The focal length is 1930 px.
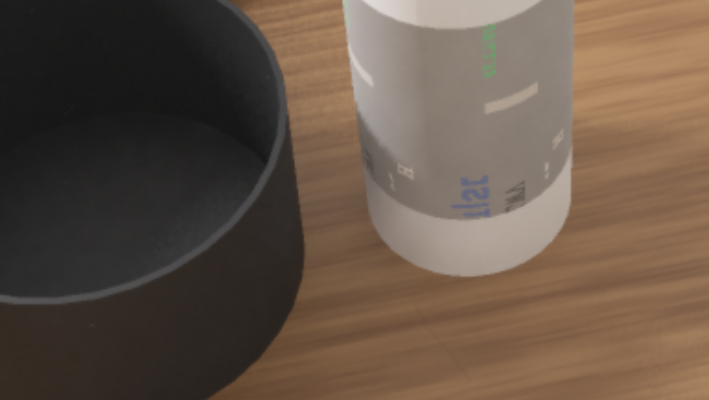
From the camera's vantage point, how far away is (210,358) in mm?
763

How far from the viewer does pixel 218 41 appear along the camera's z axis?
0.807 meters

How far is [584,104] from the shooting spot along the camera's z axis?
0.858 metres

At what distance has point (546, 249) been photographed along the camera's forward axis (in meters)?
0.813
